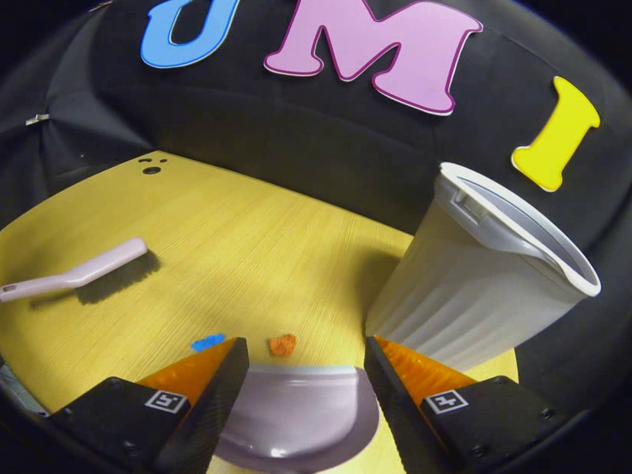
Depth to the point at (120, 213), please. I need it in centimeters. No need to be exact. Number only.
37
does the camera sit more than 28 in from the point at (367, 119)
no
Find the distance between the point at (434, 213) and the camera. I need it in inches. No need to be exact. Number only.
8
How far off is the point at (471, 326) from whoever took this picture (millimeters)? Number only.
170
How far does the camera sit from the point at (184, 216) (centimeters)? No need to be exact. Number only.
42
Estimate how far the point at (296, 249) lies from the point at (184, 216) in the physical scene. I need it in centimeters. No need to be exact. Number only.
23
